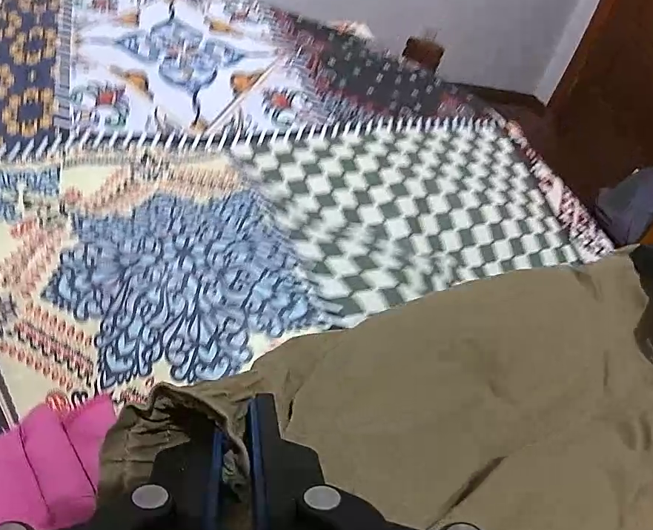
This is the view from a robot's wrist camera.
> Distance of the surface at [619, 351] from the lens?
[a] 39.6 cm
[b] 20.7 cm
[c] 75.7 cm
b
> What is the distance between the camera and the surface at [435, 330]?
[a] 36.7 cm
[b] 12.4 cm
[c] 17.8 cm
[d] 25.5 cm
c
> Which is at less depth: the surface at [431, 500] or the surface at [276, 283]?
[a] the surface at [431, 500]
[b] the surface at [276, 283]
a
